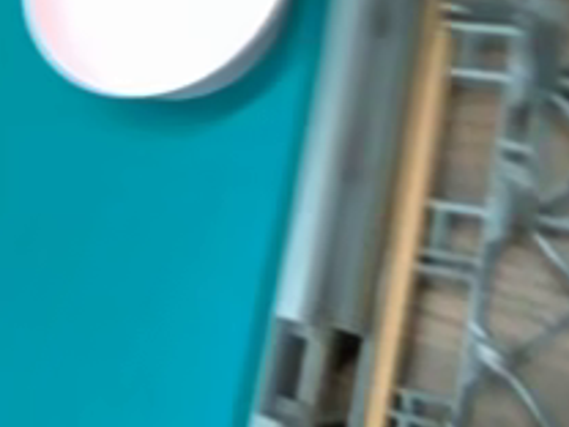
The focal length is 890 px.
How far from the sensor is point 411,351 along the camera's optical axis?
0.342 m

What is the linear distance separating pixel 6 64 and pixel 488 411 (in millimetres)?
273

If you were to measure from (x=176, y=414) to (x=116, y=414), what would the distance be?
2.8 centimetres

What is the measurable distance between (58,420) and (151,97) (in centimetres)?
14.8

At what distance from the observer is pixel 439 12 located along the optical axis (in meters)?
0.343

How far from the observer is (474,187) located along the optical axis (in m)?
0.350

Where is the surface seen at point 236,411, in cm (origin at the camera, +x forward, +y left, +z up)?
(36.6, 2.1, -8.0)

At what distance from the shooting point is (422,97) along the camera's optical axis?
0.341 m

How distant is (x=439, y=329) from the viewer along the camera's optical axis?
0.342 meters

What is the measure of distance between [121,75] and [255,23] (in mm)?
63

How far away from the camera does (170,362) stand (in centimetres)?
37.6

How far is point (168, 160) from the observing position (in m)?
0.393

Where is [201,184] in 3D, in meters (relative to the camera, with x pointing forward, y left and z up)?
(0.387, 0.037, 0.013)

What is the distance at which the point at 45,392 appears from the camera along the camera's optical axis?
0.389 m

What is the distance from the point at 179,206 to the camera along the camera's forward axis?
387 millimetres

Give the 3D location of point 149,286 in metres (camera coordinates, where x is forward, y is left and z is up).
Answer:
(0.385, 0.060, -0.031)
